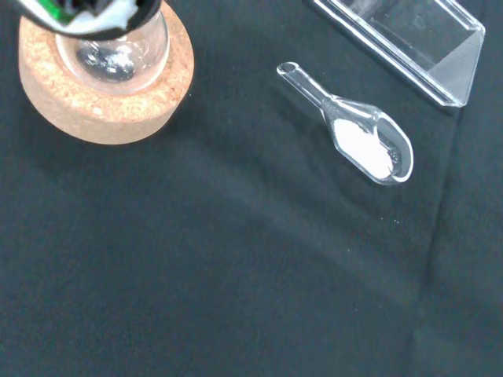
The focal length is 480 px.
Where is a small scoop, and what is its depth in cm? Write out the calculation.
Pixel: (367, 137)
Edge pixels: (282, 63), (410, 174)
Span in the image = sqrt((410 - 282)**2 + (174 - 63)**2) = 169 px
Actual span ~ 10.7 cm
Distance = focal length * actual span / span in the image = 480 * 10.7 / 169 = 30.4 cm
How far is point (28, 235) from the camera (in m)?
0.213
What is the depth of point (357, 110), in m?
0.295
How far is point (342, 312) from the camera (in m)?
0.274
